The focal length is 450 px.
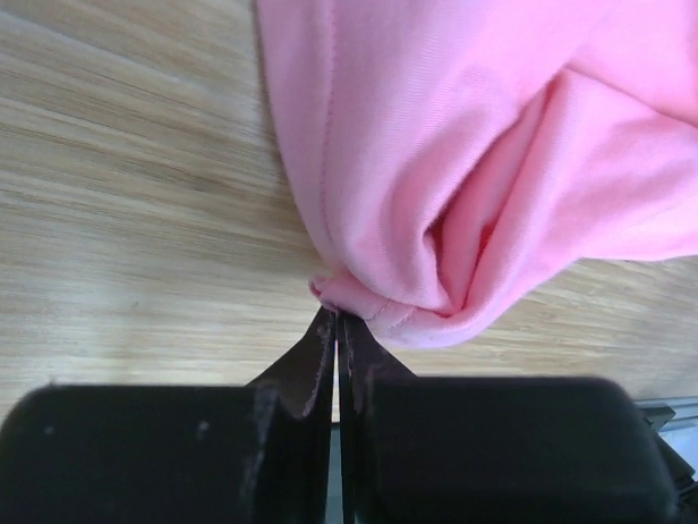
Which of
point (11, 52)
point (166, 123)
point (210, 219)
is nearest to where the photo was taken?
point (11, 52)

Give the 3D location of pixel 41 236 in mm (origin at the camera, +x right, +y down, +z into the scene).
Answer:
(-81, -7, 116)

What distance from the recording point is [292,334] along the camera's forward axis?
0.585 ft

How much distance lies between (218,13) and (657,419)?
22.69 inches

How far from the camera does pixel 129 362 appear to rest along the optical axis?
153 millimetres

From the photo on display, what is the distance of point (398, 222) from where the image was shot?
13.9 cm

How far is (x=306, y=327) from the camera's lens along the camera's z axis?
7.06 inches

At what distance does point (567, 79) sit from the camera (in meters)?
0.14

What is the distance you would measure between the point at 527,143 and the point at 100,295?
5.64 inches

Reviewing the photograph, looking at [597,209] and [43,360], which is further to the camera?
[597,209]

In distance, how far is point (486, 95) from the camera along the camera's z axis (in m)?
0.13

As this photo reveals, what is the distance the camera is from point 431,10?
0.11 m

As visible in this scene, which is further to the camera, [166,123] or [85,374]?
[85,374]

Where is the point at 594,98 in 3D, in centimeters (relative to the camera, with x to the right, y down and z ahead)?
(8.1, -5.4, 14.6)

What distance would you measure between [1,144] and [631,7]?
0.18m

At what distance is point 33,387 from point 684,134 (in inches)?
9.94

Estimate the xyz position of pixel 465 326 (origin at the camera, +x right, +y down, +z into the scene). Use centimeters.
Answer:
(4.1, 2.3, 15.8)

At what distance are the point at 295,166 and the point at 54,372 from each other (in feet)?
0.34

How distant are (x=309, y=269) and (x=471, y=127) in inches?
2.85

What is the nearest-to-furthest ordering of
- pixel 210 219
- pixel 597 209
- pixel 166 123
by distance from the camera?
pixel 166 123 → pixel 210 219 → pixel 597 209

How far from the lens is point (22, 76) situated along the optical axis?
0.311 ft

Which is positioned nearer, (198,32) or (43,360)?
(198,32)

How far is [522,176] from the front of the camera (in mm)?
149
